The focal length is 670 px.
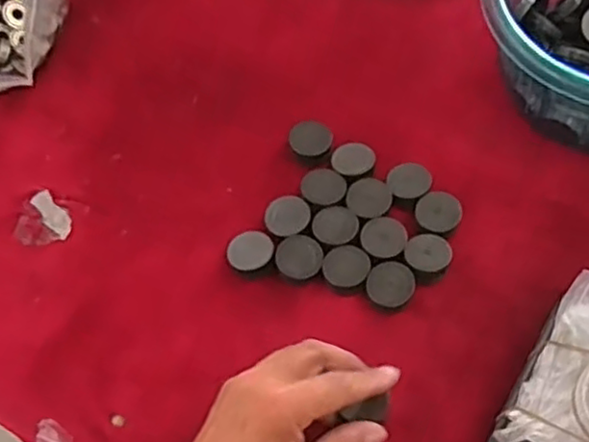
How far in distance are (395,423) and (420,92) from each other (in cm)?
28.4

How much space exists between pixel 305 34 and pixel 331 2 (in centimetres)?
4.4

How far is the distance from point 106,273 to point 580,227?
0.348 m

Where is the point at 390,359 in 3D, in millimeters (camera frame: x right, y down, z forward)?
(66, 95, 445)

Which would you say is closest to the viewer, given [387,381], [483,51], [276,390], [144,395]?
[276,390]

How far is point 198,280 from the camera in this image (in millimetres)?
498

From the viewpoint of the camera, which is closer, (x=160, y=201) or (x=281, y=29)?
(x=160, y=201)

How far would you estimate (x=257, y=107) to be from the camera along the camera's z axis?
0.573 m

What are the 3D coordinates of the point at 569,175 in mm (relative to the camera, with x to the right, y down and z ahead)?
(209, -32, 510)

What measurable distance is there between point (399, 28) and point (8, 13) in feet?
1.064

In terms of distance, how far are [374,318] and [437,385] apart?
2.56 inches

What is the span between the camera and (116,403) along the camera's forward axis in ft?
1.461

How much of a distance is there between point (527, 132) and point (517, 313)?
0.155 m

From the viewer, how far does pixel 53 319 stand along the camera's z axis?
0.489m

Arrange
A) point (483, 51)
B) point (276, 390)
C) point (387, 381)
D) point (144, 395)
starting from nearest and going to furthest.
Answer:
point (276, 390)
point (387, 381)
point (144, 395)
point (483, 51)

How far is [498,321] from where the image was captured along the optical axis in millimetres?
456

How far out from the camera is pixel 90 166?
55.8cm

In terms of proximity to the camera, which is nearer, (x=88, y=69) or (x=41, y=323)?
(x=41, y=323)

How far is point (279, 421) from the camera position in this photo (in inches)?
13.62

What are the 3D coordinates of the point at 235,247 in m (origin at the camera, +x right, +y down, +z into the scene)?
(-0.041, 0.021, 0.488)

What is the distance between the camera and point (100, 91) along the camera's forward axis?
0.588m

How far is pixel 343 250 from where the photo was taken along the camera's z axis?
48.0 cm

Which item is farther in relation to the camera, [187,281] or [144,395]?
[187,281]
